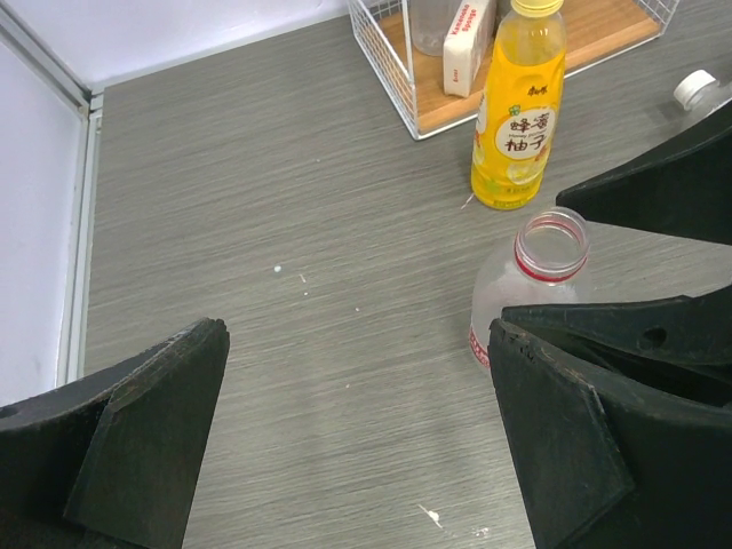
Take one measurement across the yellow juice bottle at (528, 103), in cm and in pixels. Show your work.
Physical size ≈ 5.7 cm
Endpoints: (484, 95), (559, 110)
Apparent size = √((559 − 484)² + (110 − 95)²) = 76 px
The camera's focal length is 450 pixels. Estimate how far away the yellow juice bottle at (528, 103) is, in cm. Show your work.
Depth = focal length × physical size ÷ apparent size = 450 × 5.7 ÷ 76 = 33.8 cm
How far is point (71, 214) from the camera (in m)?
0.57
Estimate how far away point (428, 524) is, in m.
0.35
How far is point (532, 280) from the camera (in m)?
0.20
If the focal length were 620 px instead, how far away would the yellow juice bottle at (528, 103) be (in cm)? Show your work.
Depth = focal length × physical size ÷ apparent size = 620 × 5.7 ÷ 76 = 46.5 cm
